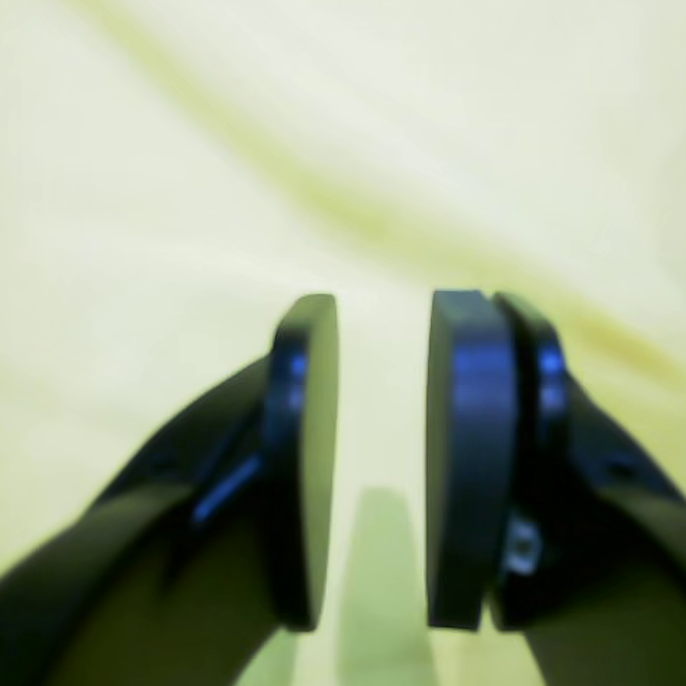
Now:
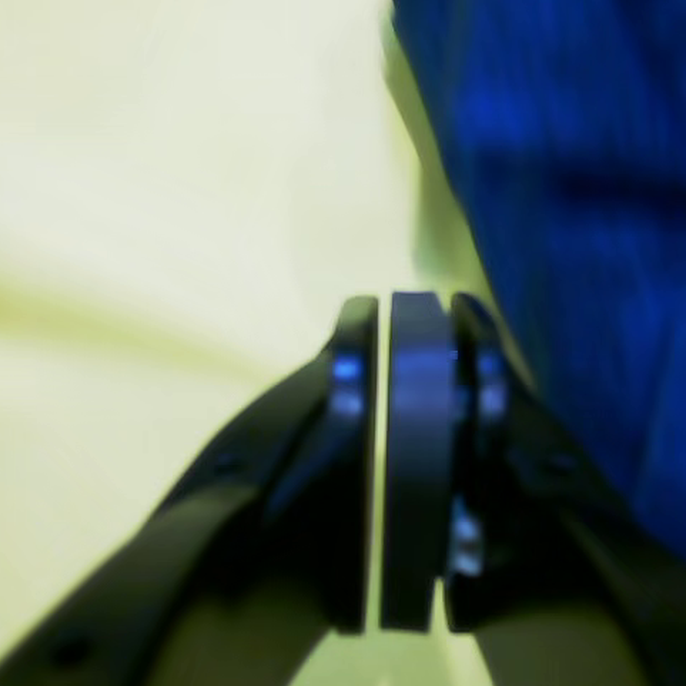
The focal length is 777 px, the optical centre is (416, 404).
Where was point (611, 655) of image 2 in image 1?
on the gripper
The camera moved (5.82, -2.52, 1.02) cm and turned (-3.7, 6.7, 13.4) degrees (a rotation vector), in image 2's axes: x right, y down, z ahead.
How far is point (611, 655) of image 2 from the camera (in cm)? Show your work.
Match in image 1: it moves with the camera, so can't triangulate
Estimated depth ≈ 6.6 cm
